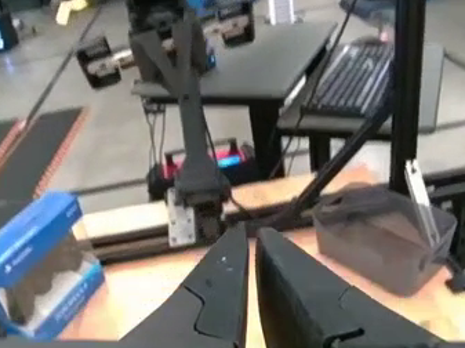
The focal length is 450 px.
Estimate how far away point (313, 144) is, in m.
1.199
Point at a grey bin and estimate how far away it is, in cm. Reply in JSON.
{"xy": [369, 232], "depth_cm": 80.3}
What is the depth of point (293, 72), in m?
1.157
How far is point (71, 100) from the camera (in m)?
4.220
